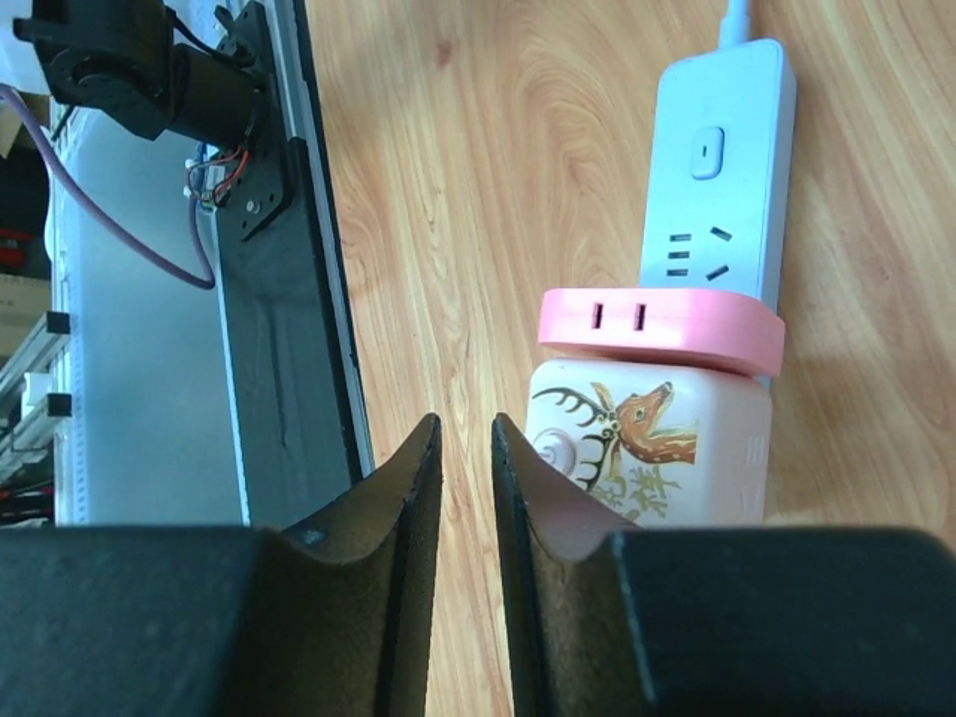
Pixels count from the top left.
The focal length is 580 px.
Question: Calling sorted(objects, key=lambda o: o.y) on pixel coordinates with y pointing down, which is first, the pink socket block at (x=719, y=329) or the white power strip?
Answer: the white power strip

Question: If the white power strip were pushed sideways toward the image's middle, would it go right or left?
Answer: left

